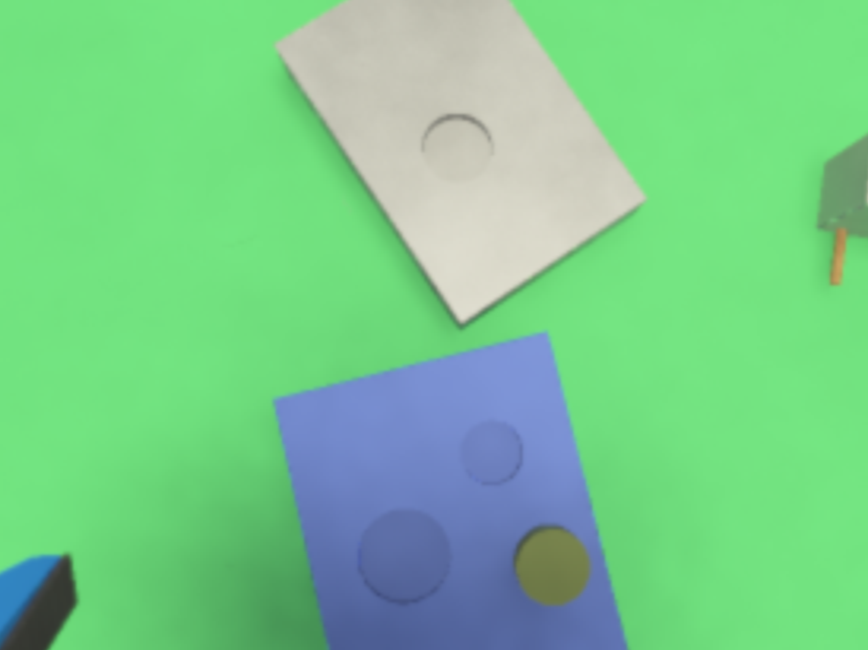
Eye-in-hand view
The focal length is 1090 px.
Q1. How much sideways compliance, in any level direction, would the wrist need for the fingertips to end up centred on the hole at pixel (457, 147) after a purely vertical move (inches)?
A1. 4.4

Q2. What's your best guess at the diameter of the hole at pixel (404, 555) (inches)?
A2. 1.1

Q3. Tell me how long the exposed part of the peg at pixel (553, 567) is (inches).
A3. 0.6

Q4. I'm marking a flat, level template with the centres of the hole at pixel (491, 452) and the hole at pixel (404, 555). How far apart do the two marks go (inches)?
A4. 1.6

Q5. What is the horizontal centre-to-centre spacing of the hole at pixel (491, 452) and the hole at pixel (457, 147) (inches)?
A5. 4.2

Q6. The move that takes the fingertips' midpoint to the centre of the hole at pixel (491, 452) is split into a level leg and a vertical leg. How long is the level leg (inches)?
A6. 0.3

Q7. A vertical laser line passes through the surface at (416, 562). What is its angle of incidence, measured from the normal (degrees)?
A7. 0

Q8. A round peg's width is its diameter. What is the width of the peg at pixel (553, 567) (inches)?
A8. 0.9

